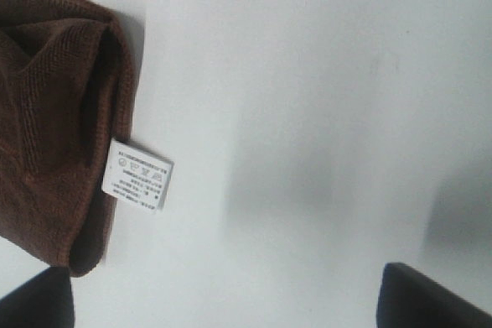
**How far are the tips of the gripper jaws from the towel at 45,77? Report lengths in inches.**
approx 4.3 inches

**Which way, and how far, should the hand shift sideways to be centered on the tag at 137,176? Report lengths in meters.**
Maybe 0.037 meters to the left.

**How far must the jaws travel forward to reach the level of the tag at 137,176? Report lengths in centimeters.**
Close to 7.6 centimeters.

